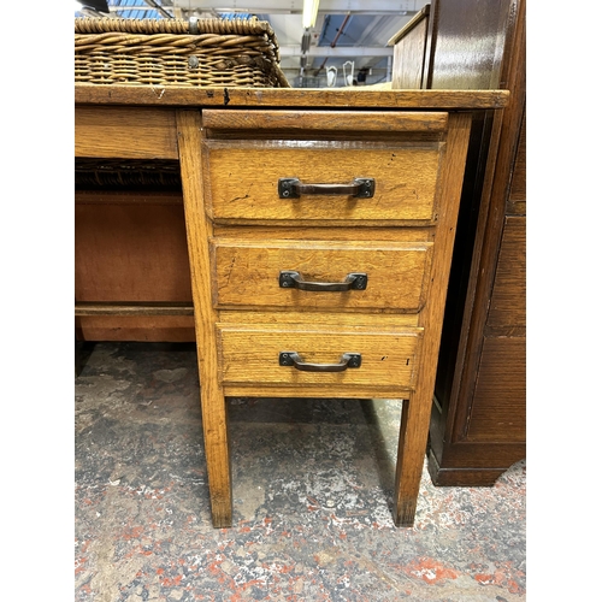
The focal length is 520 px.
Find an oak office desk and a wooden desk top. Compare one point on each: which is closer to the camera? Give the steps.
Oak office desk: pixel (306, 243), depth ≈ 88.3 cm
Wooden desk top: pixel (288, 99), depth ≈ 79.9 cm
Depths: 79.9 < 88.3
Closer: wooden desk top
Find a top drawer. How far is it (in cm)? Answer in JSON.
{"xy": [323, 164], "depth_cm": 83.4}
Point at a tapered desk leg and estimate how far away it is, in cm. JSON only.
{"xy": [206, 320], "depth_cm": 93.2}
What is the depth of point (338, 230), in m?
0.88
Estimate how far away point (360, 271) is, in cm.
89.0
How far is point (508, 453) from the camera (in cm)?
119.5
